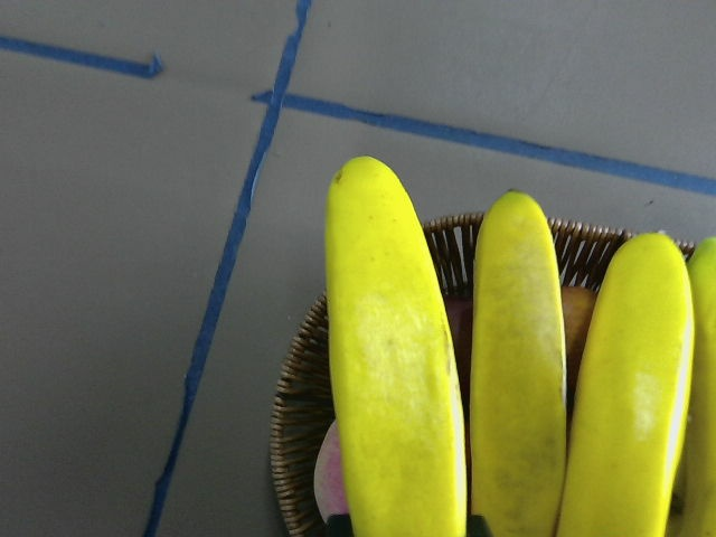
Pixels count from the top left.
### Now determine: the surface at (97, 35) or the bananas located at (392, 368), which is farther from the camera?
the surface at (97, 35)

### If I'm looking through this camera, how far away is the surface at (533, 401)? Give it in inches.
8.1 inches

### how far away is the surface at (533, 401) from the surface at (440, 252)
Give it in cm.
10.6 centimeters

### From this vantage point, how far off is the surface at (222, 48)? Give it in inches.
14.1 inches

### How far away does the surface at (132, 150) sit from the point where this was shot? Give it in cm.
35.6 centimeters

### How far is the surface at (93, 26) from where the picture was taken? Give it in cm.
37.3 centimeters

